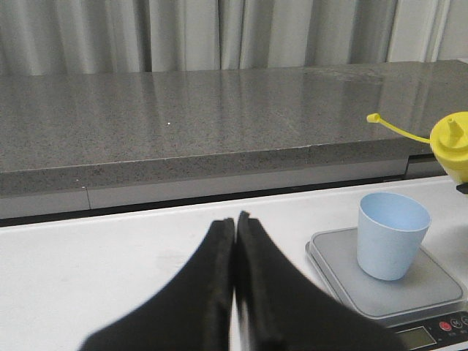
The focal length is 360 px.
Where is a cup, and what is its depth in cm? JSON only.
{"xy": [387, 256], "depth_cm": 39.4}
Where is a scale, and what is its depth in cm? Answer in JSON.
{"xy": [421, 305], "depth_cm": 38.9}
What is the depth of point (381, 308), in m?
0.39
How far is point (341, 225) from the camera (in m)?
0.58
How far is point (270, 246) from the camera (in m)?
0.10
